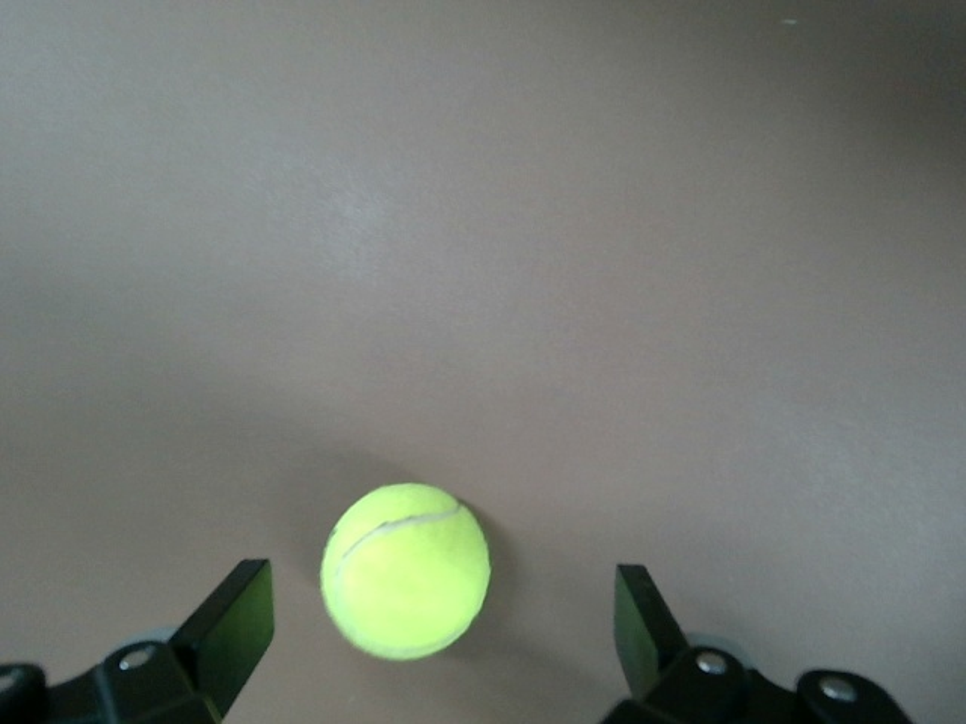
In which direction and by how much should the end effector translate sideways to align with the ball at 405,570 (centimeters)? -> 1.8 centimeters to the left
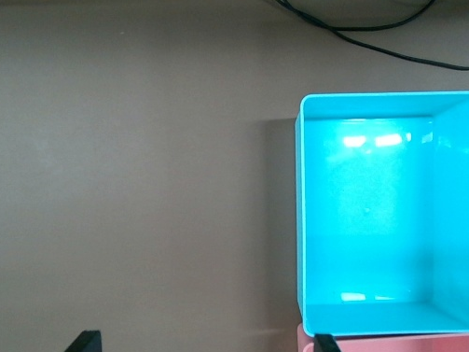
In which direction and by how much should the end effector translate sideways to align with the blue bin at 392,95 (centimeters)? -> 21.9 centimeters to the right
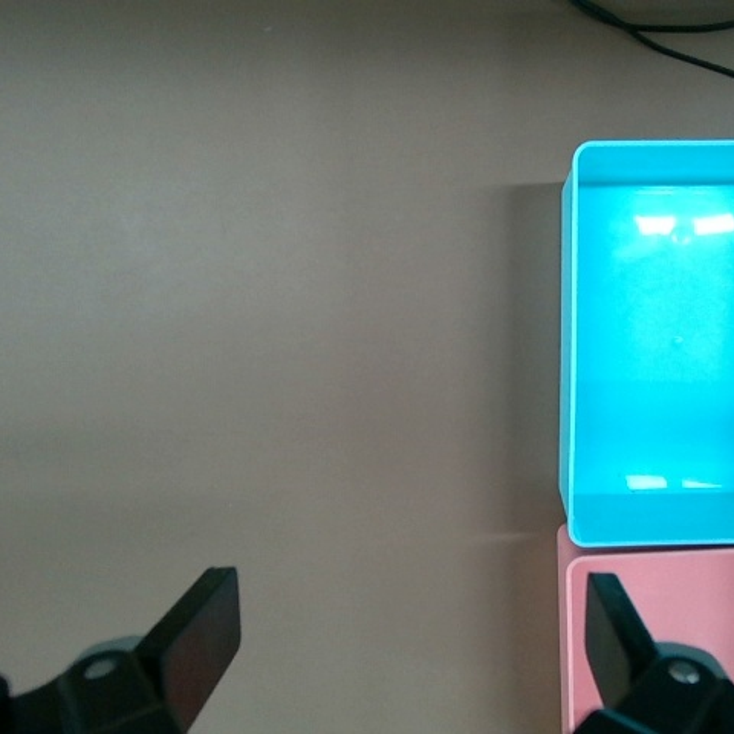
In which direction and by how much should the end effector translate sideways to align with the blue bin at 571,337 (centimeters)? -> 10.5 centimeters to the right
